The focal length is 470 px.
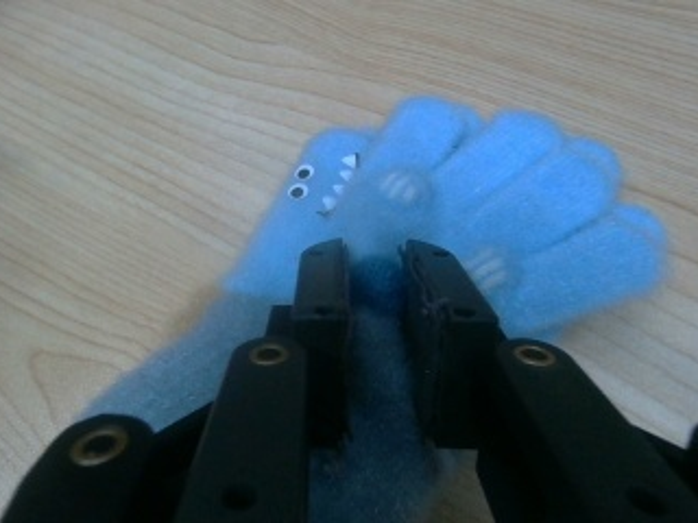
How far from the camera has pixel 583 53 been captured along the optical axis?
0.533 feet

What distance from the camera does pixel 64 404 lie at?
0.12 metres

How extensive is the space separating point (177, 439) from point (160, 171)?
10.8 centimetres

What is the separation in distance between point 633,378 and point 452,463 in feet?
0.18

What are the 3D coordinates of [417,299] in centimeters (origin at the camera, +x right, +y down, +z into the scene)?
(1.2, 0.7, 8.7)

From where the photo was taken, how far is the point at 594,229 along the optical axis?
10.2 cm

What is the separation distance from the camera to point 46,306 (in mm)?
130

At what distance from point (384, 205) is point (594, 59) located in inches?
4.26

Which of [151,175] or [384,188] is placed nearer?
[384,188]

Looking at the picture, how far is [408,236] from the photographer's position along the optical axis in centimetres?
10.2

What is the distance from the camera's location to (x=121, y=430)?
0.193 ft

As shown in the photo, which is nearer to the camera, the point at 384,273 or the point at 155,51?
the point at 384,273

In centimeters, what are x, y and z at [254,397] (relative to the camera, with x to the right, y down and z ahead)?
(-1.3, 1.8, 6.2)

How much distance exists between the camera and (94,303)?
0.425 feet

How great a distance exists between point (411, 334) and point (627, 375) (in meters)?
0.06

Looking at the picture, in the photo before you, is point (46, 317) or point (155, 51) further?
point (155, 51)

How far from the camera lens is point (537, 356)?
7.3 cm
